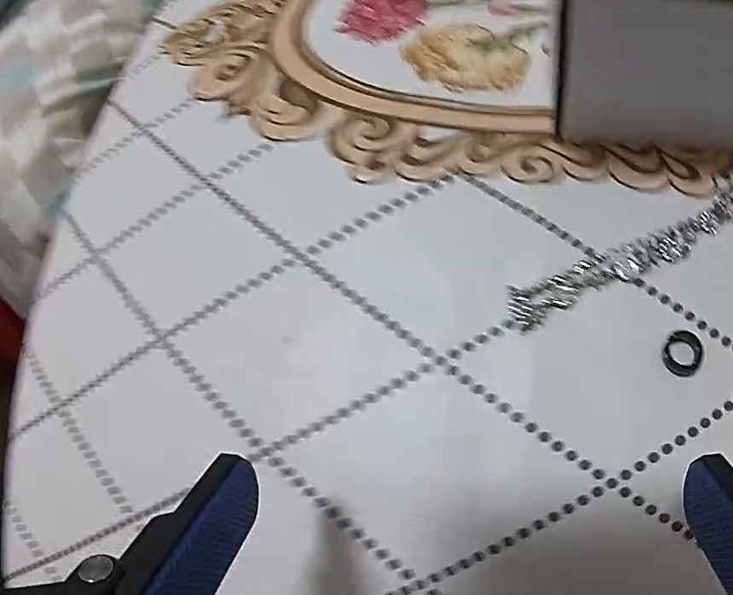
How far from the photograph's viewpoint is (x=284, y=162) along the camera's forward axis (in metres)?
0.20

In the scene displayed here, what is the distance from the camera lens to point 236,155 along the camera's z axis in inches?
8.35

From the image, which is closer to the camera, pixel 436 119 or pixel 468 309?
pixel 468 309

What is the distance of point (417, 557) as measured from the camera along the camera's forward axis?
138 mm

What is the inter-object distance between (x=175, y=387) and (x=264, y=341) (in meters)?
0.04

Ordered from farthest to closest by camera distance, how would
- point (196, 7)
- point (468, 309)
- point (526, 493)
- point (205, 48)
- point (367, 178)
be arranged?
point (196, 7) → point (205, 48) → point (367, 178) → point (468, 309) → point (526, 493)

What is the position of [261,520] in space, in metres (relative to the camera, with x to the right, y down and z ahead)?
(-0.036, 0.070, 0.154)

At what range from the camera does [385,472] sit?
150 millimetres

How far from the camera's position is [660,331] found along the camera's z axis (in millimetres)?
141

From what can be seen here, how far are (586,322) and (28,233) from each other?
11.92 inches

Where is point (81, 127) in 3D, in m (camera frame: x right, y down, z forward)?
(-0.188, -0.106, 0.287)

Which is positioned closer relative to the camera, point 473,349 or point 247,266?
point 473,349

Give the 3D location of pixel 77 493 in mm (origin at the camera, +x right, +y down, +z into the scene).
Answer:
(-120, 76, 177)

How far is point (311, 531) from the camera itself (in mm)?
149

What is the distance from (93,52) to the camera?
11.42 inches

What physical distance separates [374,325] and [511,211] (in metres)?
0.06

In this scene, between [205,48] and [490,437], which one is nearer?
[490,437]

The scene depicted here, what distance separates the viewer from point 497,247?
0.542 feet

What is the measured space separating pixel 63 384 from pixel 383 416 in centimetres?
14.4

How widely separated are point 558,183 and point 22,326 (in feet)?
1.26

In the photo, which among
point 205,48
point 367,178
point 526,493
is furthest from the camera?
point 205,48

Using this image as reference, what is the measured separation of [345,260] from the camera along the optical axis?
179mm

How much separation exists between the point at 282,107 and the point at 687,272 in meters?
0.17
